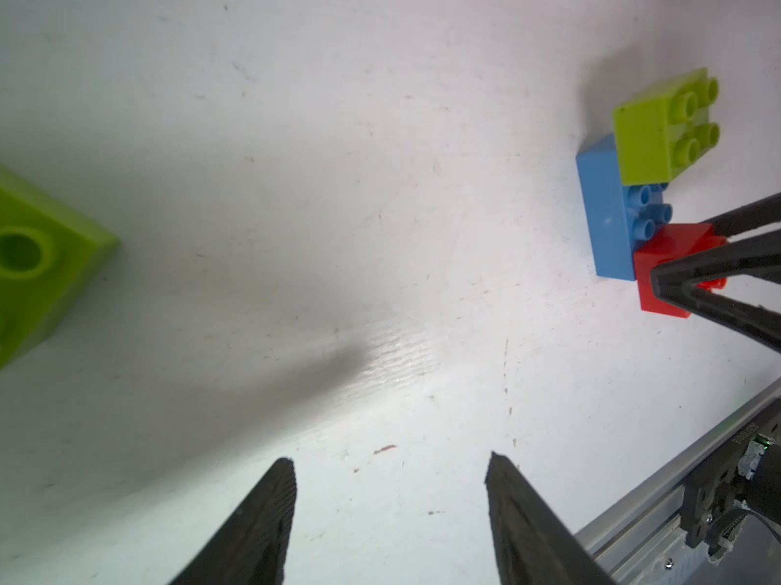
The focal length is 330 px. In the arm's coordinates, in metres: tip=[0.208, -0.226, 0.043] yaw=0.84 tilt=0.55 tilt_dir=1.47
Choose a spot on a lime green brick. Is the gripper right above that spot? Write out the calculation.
Lime green brick: pixel (665, 132)
Going straight down, the gripper lands at: (355, 414)
Gap right in the image ~ 0.112 m
Gap up in the image ~ 0.100 m
Image right, in the arm's axes = (cos(yaw), sin(yaw)) = (cos(0.84), sin(0.84)) = (0.667, 0.745)
Image up, in the arm's axes = (-sin(yaw), cos(yaw)) = (-0.745, 0.667)
Move = gap right * image right + gap up * image up = 0.112 * (0.667, 0.745) + 0.100 * (-0.745, 0.667) = (0.000, 0.150) m
Target = tip + move = (0.208, -0.226) + (0.000, 0.150) = (0.208, -0.076) m
Length of the move = sqrt(0.000**2 + 0.150**2) = 0.150 m
Lined up (within 0.02 m)? 0.150 >= 0.02, so no
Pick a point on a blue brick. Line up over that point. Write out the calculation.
Blue brick: pixel (626, 212)
Going straight down, the gripper lands at: (355, 414)
Gap right in the image ~ 0.123 m
Gap up in the image ~ 0.074 m
Image right, in the arm's axes = (cos(yaw), sin(yaw)) = (cos(0.84), sin(0.84)) = (0.667, 0.745)
Image up, in the arm's axes = (-sin(yaw), cos(yaw)) = (-0.745, 0.667)
Move = gap right * image right + gap up * image up = 0.123 * (0.667, 0.745) + 0.074 * (-0.745, 0.667) = (0.027, 0.141) m
Target = tip + move = (0.208, -0.226) + (0.027, 0.141) = (0.235, -0.085) m
Length of the move = sqrt(0.027**2 + 0.141**2) = 0.144 m
Already lined up (within 0.02 m)? 0.144 >= 0.02, so no
